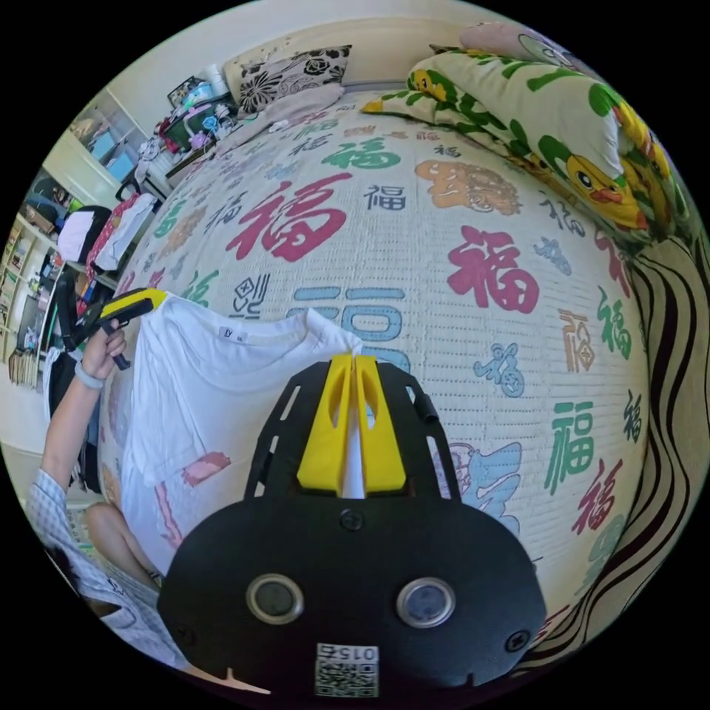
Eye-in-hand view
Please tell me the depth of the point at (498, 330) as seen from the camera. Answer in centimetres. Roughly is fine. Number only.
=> 17
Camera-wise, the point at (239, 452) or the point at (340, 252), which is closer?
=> point at (239, 452)
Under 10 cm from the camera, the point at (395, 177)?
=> no
